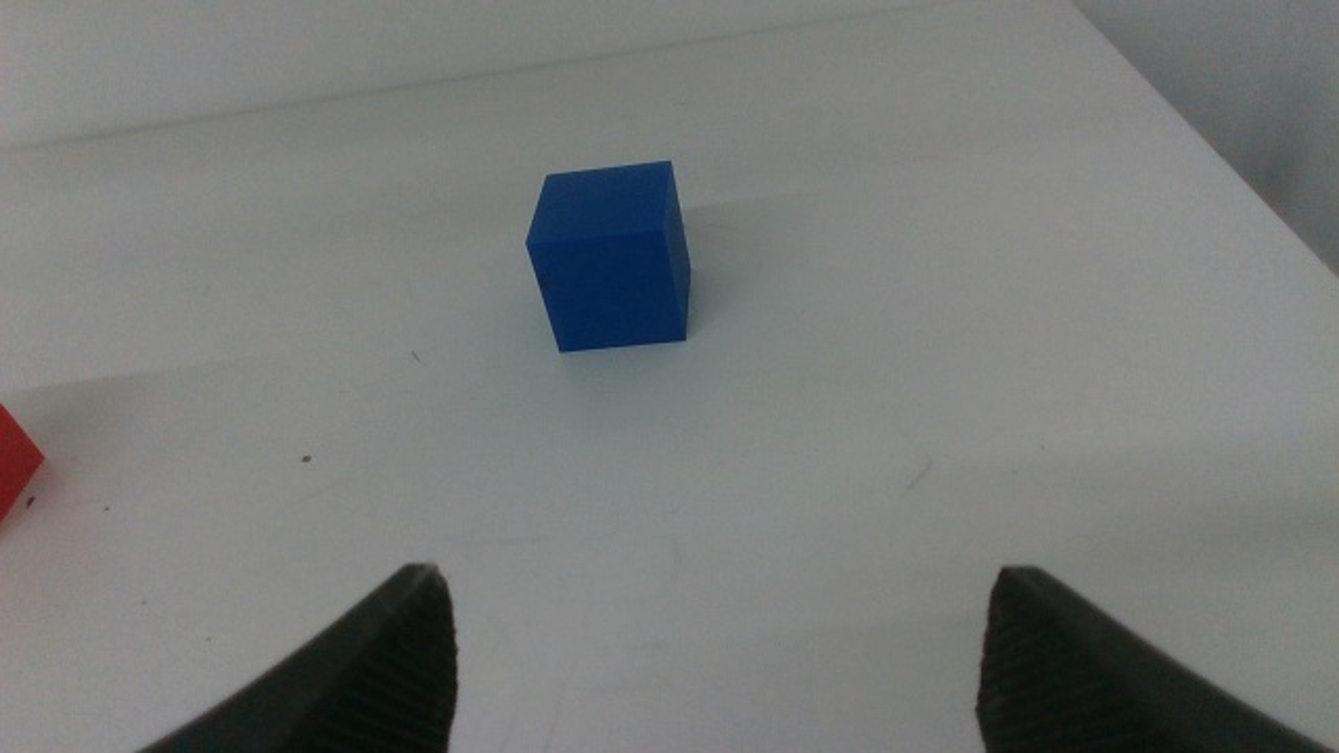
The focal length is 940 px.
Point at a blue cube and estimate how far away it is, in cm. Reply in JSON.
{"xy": [607, 241], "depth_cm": 33.3}
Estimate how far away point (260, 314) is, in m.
0.430
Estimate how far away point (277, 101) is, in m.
0.639
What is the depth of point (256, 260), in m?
0.473
